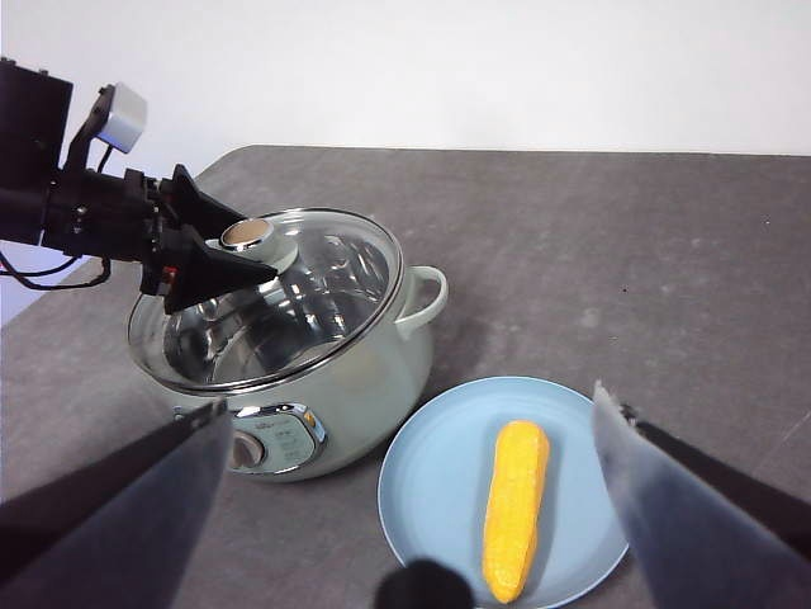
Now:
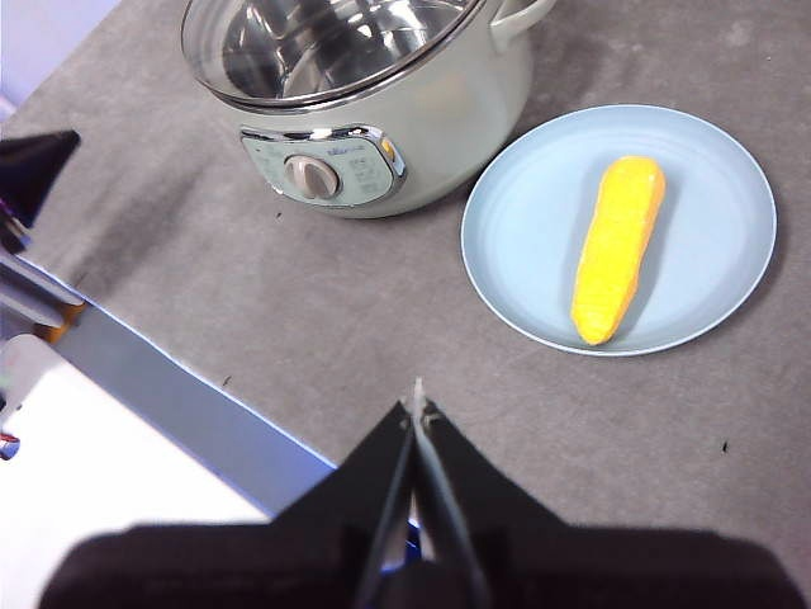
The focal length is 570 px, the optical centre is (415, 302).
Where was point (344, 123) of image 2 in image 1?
[272, 402]
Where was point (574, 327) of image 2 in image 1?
[487, 586]
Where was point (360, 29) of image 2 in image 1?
[288, 312]
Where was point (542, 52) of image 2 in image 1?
[441, 331]
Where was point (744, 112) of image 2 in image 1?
[603, 380]
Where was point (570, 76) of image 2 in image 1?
[464, 350]
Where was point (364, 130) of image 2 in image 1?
[290, 406]
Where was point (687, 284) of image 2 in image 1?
[580, 536]
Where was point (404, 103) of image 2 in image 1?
[326, 383]
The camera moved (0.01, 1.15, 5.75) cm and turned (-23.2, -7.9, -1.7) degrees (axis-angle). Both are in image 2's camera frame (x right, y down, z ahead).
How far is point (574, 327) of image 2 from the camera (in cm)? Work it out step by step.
In image 1: (487, 586)
Lens distortion: small
Without the rotation = (487, 586) rotated by (23.2, 7.9, 1.7) degrees = (553, 341)
Shift in x = 553 - 574 = -21 px
Pixels from centre = 553 - 415 = 138 px
Depth = (focal length * move right - pixels from centre * move ahead) / shift = (570 * 0.01 - 138 * 5.75) / (-21) = (5.7 - 793.5) / (-21) = -787.8 / (-21) = 37.5 cm
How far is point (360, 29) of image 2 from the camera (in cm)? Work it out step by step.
In image 1: (288, 312)
Lens distortion: small
Without the rotation = (288, 312) rotated by (23.2, 7.9, 1.7) degrees = (366, 69)
Shift in y = 69 - 29 = 40 px
Pixels from centre = 69 - 302 = -233 px
Depth = (focal length * move down - pixels from centre * move ahead) / shift = (570 * 1.15 - (-233) * 5.75) / 40 = (655.5 - (-1339.75)) / 40 = 1995.25 / 40 = 49.9 cm
